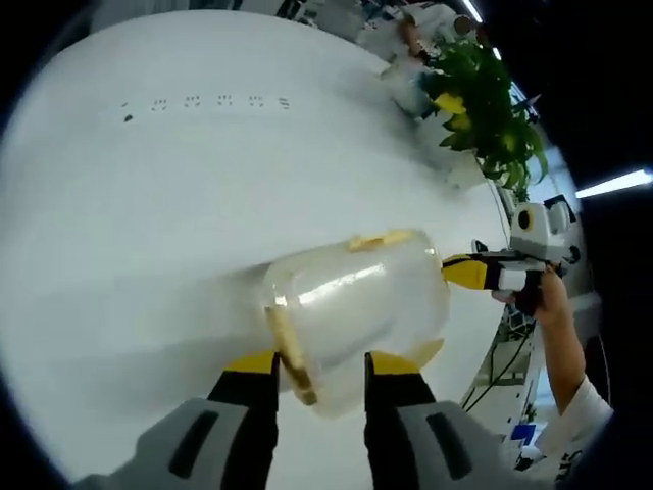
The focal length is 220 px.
Q: What's the camera's distance to the spot at 143,258?
A: Around 128 mm.
Q: Which is nearer in depth, the spot at 328,90 or the spot at 239,164?
A: The spot at 239,164.
Q: Please estimate how far the spot at 323,194 lies from the spot at 143,258.
A: Around 196 mm.
Q: How far away does the spot at 400,195 sit from the point where this was shot?
A: Around 322 mm.
Q: how far away is the spot at 474,376 from the camera in this shot
A: Around 350 mm.
Q: Which is nearer to the camera, would you say: the spot at 323,194 or the spot at 449,236?
A: The spot at 323,194.
